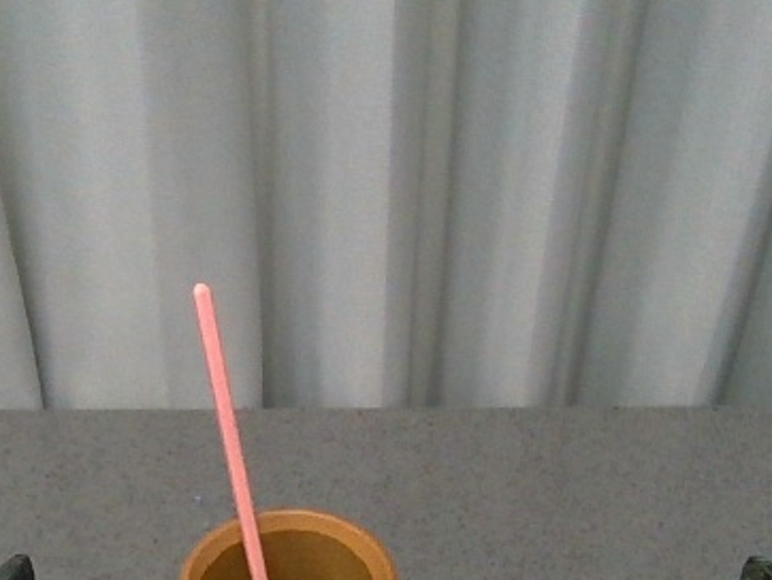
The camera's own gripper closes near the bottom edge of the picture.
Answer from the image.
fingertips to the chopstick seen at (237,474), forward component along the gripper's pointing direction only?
Around 197 mm
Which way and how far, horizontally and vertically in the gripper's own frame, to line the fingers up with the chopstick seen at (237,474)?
Left by 33 mm and down by 127 mm
